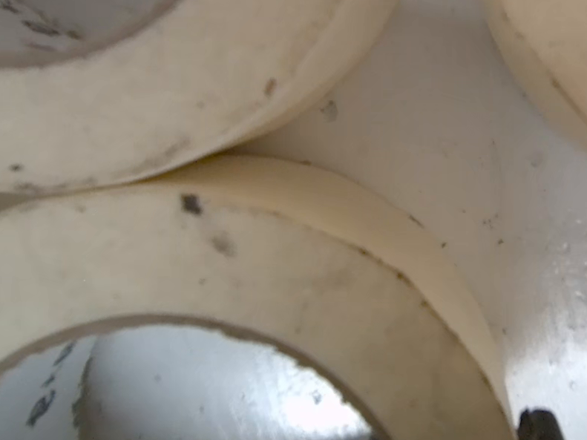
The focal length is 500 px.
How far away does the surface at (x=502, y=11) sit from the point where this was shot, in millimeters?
66mm
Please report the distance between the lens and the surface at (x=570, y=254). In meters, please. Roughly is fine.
0.10m
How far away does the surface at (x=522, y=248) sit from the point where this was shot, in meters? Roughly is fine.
0.10m
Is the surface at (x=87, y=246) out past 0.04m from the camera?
yes
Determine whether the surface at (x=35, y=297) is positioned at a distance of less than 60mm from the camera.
no
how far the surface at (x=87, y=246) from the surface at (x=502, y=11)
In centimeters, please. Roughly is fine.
7cm
